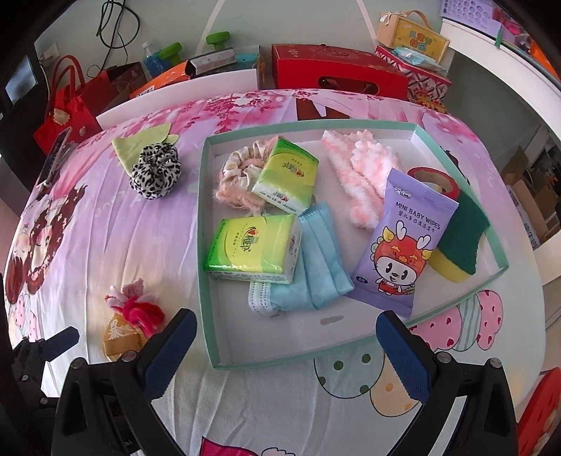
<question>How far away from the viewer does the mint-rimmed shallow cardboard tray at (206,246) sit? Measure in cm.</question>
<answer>It's 16.6 cm away.</answer>
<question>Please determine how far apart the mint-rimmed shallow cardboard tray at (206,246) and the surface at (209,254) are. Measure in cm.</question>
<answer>About 1.5 cm.</answer>
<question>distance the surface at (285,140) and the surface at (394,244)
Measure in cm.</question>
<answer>Estimated: 13.6 cm.</answer>
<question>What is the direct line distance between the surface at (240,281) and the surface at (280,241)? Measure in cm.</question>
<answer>Just about 5.5 cm.</answer>
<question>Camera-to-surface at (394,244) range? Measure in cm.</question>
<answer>Its depth is about 14.0 cm.</answer>
